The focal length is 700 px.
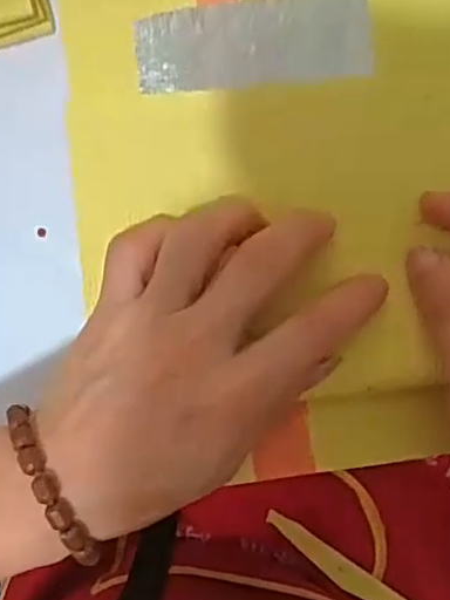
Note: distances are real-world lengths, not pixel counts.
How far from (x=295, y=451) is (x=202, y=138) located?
0.123 metres

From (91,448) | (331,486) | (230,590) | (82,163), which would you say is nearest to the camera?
(91,448)

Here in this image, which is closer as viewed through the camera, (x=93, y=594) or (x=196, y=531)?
(x=93, y=594)

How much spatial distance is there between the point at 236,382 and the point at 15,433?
0.247 feet

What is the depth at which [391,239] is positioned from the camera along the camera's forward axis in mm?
267

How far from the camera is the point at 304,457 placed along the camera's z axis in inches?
10.58

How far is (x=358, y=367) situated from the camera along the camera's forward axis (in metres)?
0.263

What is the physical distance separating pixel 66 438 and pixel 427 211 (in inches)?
5.92

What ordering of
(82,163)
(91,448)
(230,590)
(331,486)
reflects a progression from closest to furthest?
(91,448), (82,163), (230,590), (331,486)

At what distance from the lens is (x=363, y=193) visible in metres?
0.271

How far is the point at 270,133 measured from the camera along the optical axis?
0.901 feet

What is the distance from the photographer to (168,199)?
0.271m

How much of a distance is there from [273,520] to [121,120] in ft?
0.952

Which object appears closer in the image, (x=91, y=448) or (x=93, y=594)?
(x=91, y=448)

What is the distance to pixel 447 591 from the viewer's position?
17.88 inches

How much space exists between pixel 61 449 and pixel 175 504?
0.042 meters

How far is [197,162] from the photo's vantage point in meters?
0.272

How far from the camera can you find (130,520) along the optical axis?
0.748 ft

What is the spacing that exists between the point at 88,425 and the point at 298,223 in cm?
9.9

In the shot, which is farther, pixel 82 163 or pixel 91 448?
pixel 82 163

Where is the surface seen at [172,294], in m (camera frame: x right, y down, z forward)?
(-0.018, -0.001, 0.238)

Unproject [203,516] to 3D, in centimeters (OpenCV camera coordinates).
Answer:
(-1.6, 16.0, 50.1)

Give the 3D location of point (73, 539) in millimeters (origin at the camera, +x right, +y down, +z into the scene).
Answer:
(-50, 78, 219)
